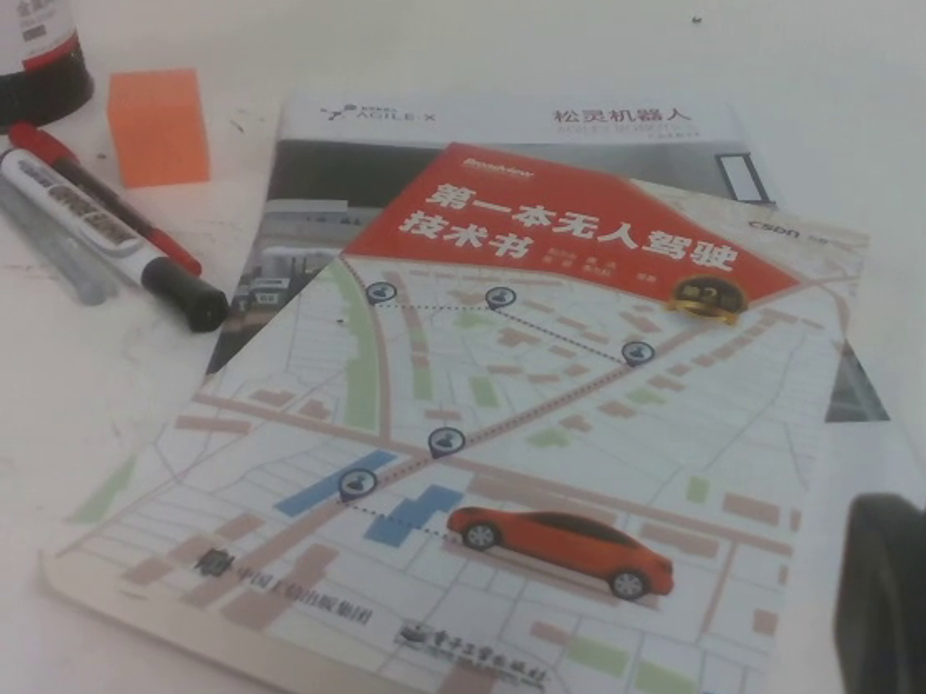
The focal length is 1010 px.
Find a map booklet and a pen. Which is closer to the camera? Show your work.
Map booklet: at (484, 504), depth: about 27.0 cm
Pen: at (27, 137), depth: about 43.0 cm
Depths: 27.0 < 43.0
Answer: map booklet
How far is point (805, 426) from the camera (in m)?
0.297
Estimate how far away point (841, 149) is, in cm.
46.9
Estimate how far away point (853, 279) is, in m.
0.353
